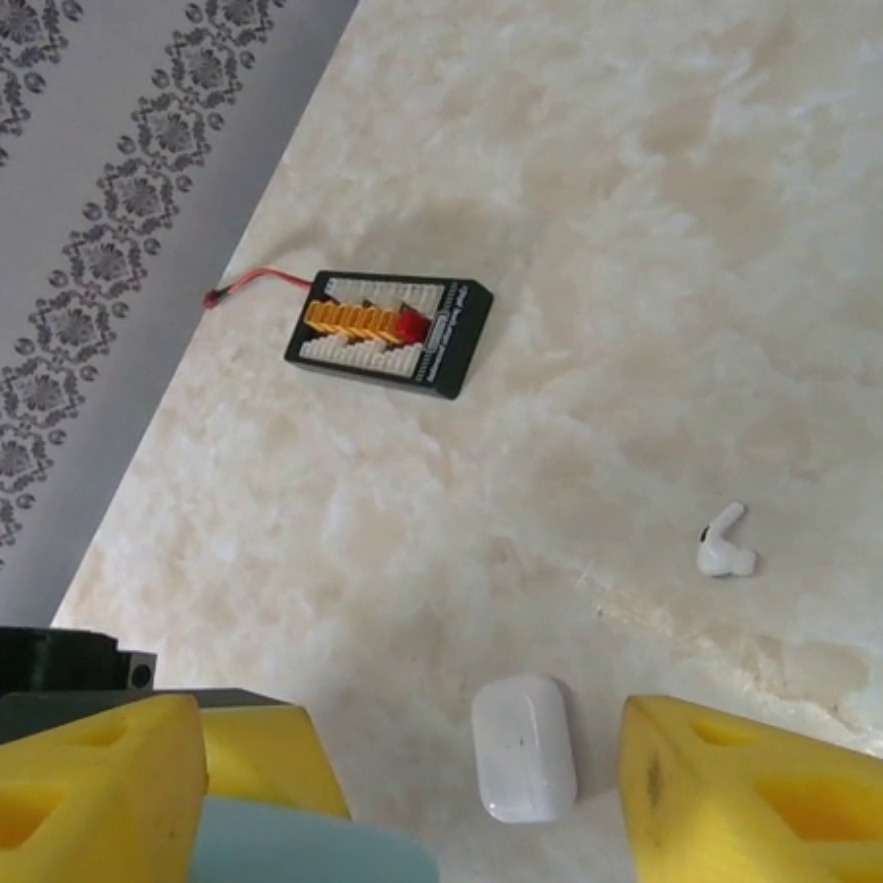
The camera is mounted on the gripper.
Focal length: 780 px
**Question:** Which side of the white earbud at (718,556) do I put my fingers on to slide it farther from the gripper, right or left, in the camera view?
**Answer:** Left

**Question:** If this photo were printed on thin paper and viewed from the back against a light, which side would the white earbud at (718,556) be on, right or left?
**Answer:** Left

